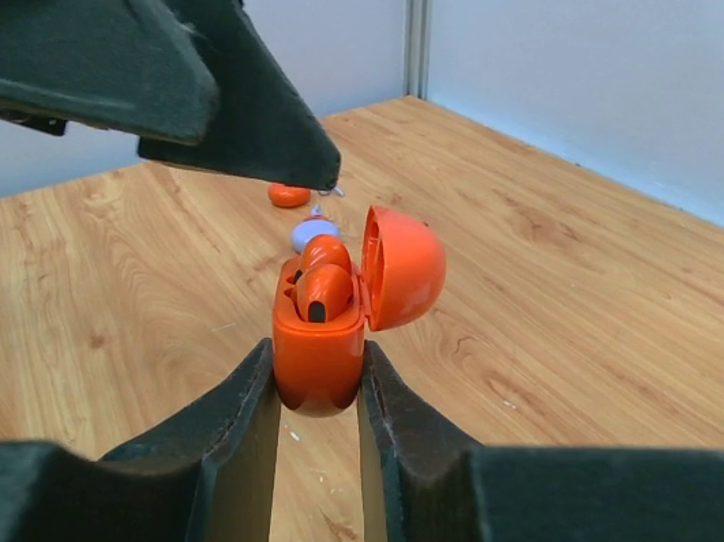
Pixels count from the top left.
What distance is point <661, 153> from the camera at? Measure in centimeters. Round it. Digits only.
62
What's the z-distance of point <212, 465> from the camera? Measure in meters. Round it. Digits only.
0.07
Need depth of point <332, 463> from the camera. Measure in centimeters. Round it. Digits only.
34
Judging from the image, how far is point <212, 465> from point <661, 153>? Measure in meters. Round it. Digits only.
0.68
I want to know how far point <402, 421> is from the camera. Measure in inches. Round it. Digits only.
4
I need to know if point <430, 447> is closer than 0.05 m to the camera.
nope
